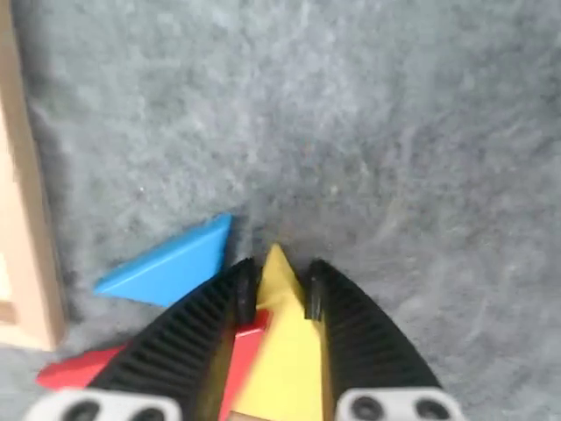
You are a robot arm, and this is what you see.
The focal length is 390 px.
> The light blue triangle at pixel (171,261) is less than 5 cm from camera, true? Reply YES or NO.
NO
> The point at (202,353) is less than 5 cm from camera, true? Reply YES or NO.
NO
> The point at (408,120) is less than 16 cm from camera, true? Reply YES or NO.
YES
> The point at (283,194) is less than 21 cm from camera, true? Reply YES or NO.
YES
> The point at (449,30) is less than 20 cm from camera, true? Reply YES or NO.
YES
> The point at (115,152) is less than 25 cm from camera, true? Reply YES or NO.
YES
